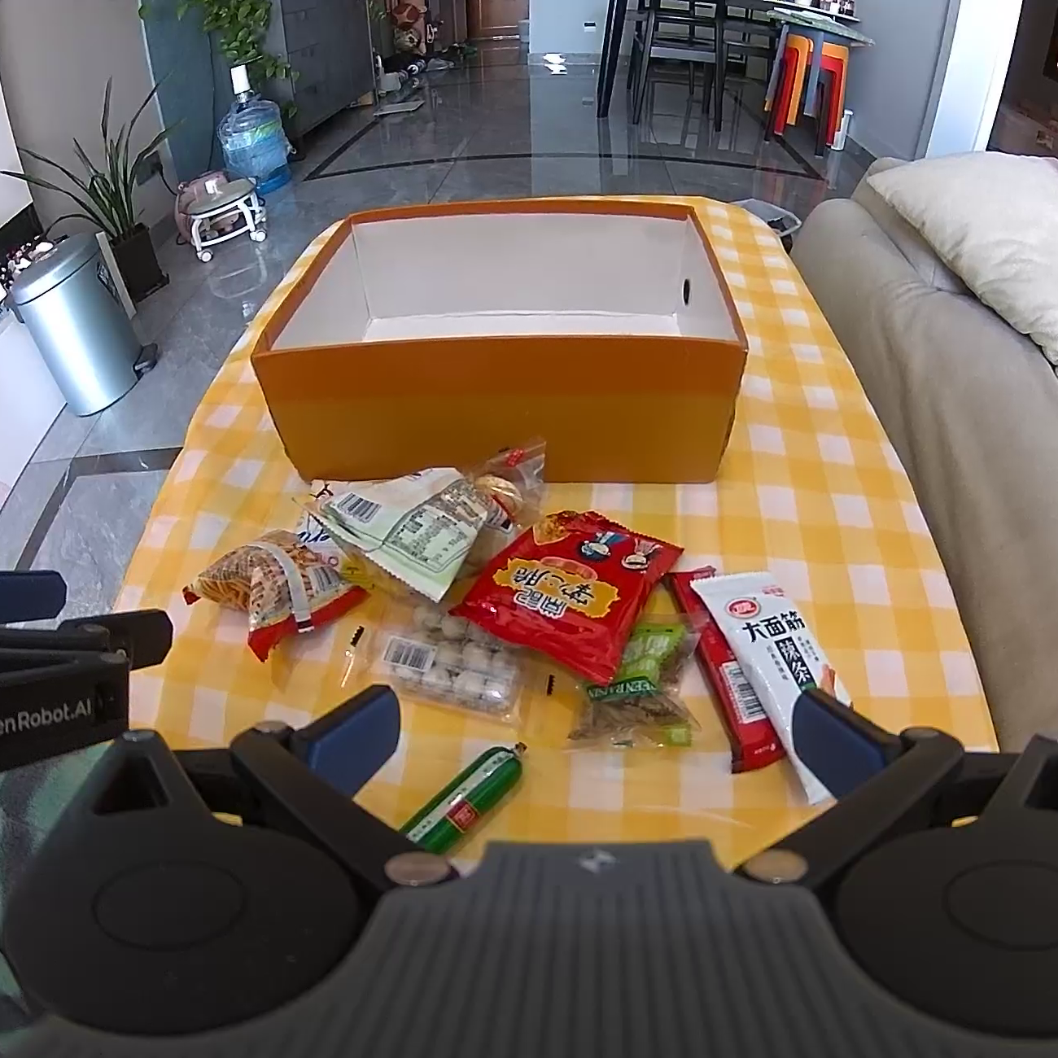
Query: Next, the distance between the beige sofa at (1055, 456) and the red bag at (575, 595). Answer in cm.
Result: 49.4 centimetres or so.
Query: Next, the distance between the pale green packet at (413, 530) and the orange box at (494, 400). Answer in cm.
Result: 9.8 centimetres or so.
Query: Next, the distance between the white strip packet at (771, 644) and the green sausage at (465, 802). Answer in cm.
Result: 17.7 centimetres or so.
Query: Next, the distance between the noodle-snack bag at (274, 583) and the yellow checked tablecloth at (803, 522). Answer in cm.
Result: 33.0 centimetres or so.
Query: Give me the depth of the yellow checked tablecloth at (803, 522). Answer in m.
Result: About 0.396 metres from the camera.
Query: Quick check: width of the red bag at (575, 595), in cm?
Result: Roughly 8.4 centimetres.
